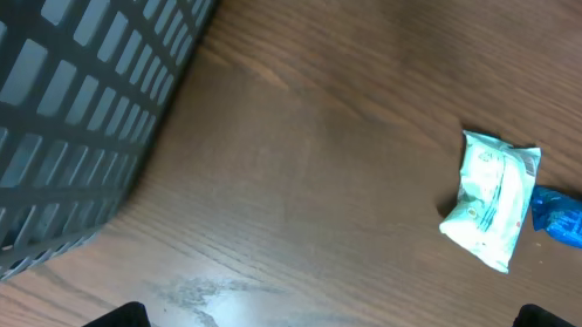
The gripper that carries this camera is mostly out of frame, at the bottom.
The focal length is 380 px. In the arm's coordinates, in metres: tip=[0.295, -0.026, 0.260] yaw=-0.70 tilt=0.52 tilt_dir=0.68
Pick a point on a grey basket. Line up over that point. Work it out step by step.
Grey basket: pixel (72, 47)
Where the gripper would land: (295, 239)
Gap right in the picture ~ -0.110 m
Gap up in the picture ~ 0.103 m
Picture right, in the arm's axes = (cos(yaw), sin(yaw)) = (cos(-0.70), sin(-0.70)) = (0.765, -0.644)
Picture up, in the arm's axes = (-sin(yaw), cos(yaw)) = (0.644, 0.765)
Move = gap right * picture right + gap up * picture up = -0.110 * (0.765, -0.644) + 0.103 * (0.644, 0.765) = (-0.018, 0.150) m
Target = tip + move = (0.295, -0.026) + (-0.018, 0.150) = (0.277, 0.124) m
Distance to move = sqrt((-0.018)**2 + 0.150**2) = 0.151 m
Lined up to begin with (within 0.02 m)? 0.151 >= 0.02, so no
